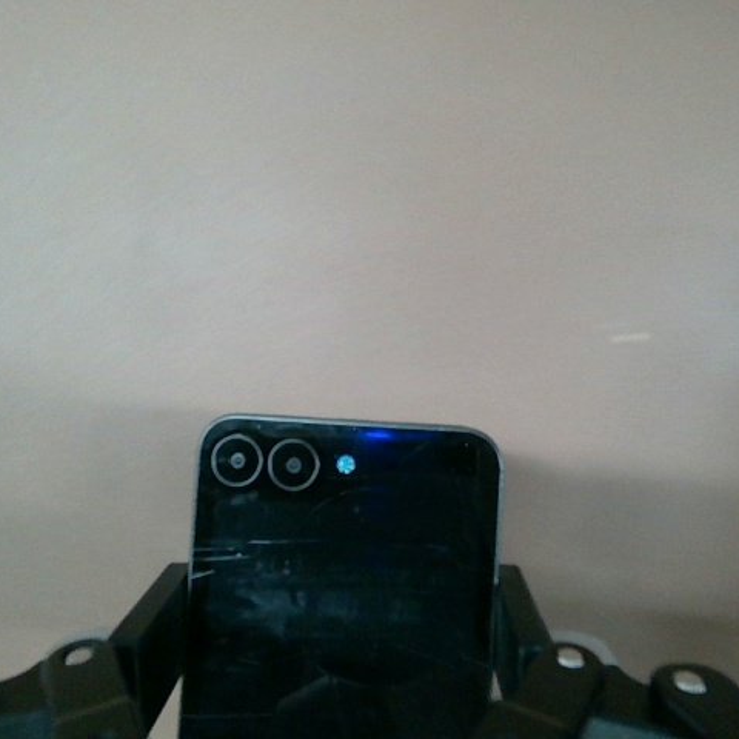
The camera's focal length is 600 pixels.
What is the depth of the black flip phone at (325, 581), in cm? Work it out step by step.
Real span ≈ 7.2 cm
Endpoints: (190, 575), (493, 589)
Apparent span = √((493 − 190)² + (589 − 575)²) = 303 px
Depth = focal length × real span / apparent span = 600 × 7.2 / 303 = 14.3 cm
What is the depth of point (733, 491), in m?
0.23
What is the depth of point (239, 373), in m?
0.22
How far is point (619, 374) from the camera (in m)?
0.23
